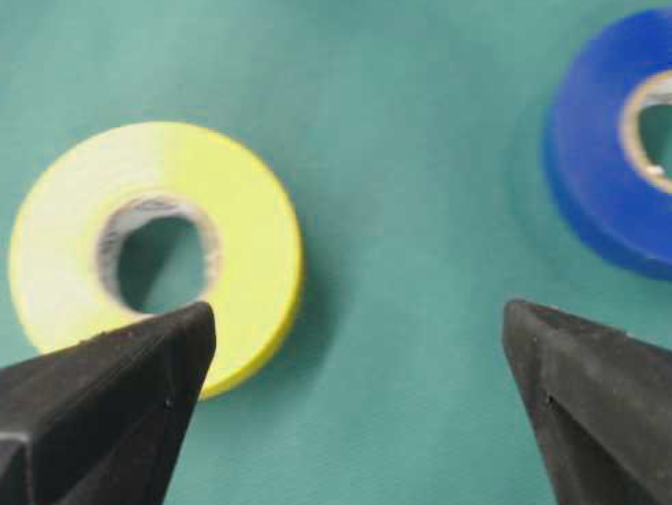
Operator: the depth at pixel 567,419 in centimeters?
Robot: 12.9 centimetres
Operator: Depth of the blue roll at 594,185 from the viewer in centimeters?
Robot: 22.9 centimetres
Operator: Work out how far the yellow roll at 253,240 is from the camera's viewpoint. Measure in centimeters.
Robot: 22.7 centimetres
